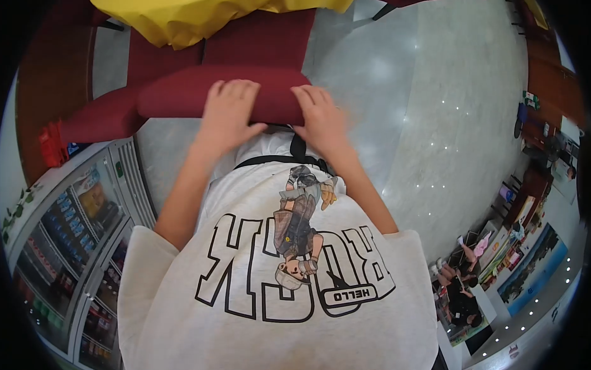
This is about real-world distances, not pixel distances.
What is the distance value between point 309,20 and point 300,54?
17.4 centimetres

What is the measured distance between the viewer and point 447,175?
6.247ft

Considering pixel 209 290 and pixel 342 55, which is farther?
pixel 342 55

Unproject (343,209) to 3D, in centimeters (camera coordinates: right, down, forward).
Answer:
(7.5, 3.8, 29.5)

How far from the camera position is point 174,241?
0.914 ft

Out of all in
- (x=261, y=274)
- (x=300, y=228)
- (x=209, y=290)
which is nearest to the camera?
(x=209, y=290)

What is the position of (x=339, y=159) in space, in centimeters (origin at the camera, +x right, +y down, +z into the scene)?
(7.8, -4.6, 34.3)

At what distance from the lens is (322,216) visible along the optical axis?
0.262 meters

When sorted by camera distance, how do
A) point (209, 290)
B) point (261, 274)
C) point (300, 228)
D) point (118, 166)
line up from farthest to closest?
point (118, 166) > point (300, 228) > point (261, 274) > point (209, 290)

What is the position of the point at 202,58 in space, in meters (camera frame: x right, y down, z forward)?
(-0.434, -0.582, 0.686)

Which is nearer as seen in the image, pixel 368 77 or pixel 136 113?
pixel 136 113

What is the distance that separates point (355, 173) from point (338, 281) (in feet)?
0.708

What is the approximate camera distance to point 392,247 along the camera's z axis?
26.5 centimetres

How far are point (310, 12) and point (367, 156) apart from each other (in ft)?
4.078

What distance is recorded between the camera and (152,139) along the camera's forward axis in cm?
123.8

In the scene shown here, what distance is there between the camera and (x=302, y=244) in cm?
21.3

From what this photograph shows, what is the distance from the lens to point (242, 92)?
11.89 inches

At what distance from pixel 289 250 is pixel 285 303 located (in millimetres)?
60

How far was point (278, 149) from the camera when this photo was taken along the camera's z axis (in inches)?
15.19

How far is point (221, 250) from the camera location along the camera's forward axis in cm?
17.6

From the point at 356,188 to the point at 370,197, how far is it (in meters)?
0.037

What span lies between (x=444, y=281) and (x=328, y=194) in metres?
4.187

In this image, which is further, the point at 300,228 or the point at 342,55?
the point at 342,55
